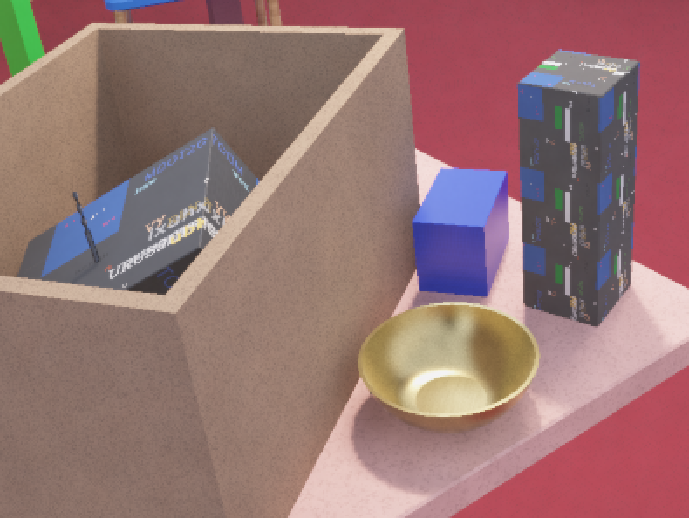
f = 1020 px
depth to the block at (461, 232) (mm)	854
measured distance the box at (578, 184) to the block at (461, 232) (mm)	121
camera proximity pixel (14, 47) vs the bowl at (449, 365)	bowl at (449, 365)
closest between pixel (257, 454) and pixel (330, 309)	pixel (257, 454)
